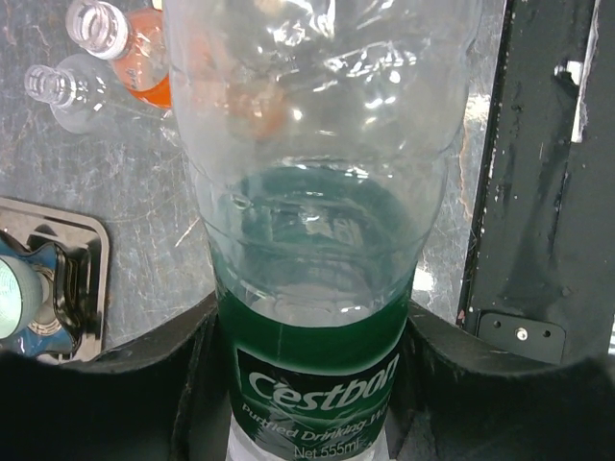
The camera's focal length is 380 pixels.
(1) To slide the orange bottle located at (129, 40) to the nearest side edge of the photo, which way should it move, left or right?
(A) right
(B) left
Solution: B
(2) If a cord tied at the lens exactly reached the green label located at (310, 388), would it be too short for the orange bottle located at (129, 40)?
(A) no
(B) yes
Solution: B
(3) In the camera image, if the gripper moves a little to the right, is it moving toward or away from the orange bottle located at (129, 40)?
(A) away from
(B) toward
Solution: A
